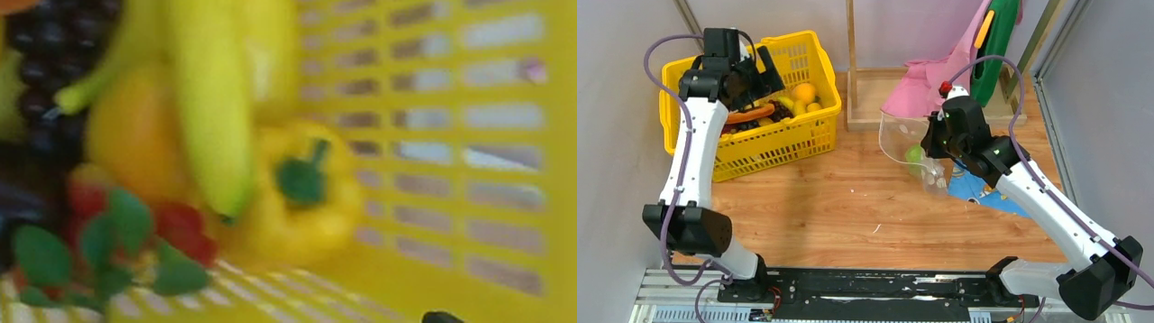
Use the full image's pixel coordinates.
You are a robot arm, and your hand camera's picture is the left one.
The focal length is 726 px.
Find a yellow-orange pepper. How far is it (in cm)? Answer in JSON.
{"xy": [298, 194], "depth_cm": 35.0}
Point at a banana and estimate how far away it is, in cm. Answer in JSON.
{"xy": [202, 54], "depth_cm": 32.4}
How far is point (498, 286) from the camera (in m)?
0.291
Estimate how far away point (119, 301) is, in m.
0.340
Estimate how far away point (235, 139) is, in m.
0.325
